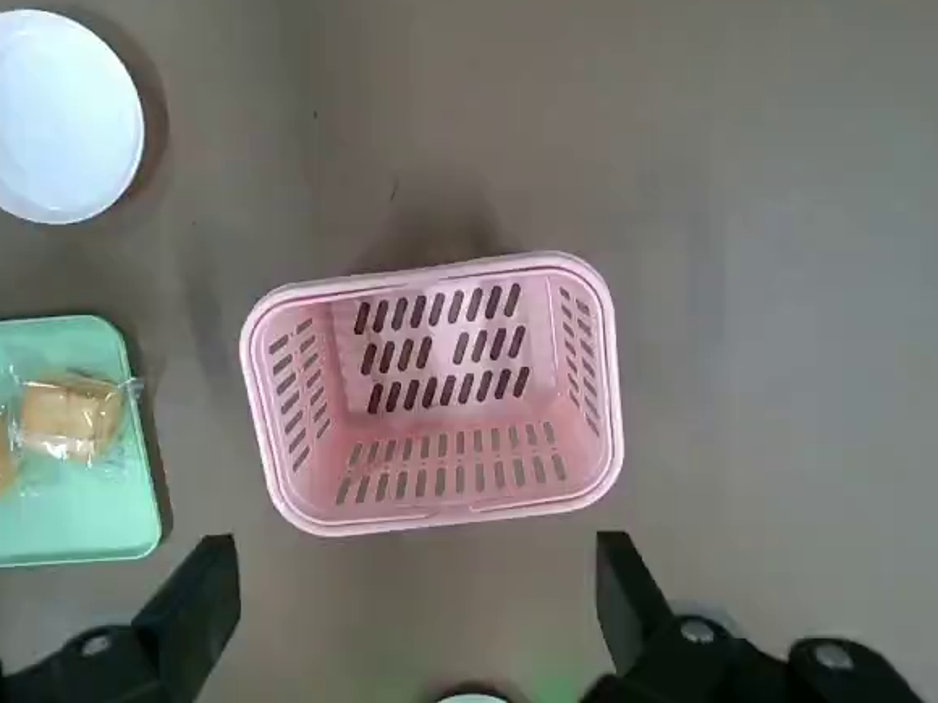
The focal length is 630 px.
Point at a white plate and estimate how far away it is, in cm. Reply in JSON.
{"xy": [42, 125], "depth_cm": 57.6}
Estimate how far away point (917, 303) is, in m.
0.588
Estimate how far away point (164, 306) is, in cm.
61.3
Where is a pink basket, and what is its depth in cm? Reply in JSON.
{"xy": [442, 395], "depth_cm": 62.5}
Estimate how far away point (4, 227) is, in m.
0.600
